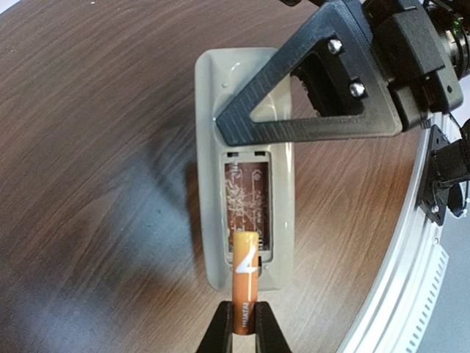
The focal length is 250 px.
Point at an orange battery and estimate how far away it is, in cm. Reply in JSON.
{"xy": [246, 279], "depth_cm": 9.2}
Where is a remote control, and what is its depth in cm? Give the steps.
Position in the image: (209, 207)
Edge pixels: (197, 173), (294, 168)
Size in the image = √((294 - 197)² + (173 - 168)²) = 97 px
True size ≈ 4.8 cm
Depth = focal length · true size / size in the image = 250 · 4.8 / 97 = 12.4 cm
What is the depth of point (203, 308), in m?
0.19
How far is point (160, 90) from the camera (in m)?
0.24
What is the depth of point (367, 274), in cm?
24.0
